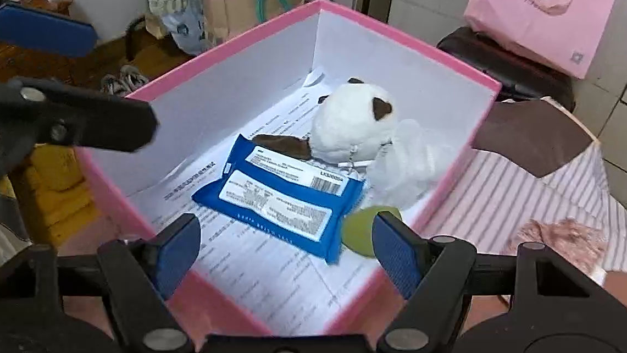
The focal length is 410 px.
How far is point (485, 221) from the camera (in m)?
0.349
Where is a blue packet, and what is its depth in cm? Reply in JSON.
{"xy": [295, 200], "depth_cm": 32.8}
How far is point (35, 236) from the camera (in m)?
0.990
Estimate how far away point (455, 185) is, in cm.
38.1
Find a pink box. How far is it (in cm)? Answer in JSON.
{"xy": [250, 282], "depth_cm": 29.2}
